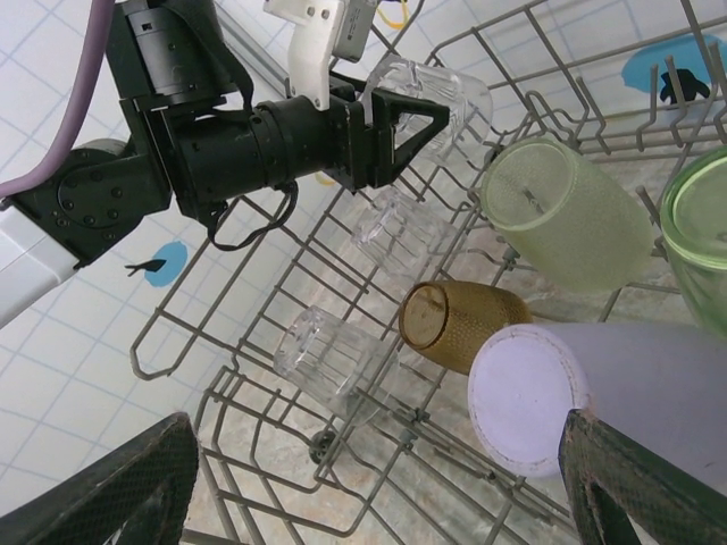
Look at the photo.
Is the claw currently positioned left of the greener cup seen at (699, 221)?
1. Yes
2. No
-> 1
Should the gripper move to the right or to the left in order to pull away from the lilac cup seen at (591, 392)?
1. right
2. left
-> 2
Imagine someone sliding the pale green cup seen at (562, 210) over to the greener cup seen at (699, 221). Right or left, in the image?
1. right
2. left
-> 1
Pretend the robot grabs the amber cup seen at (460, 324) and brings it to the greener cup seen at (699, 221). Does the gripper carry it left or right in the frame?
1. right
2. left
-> 1
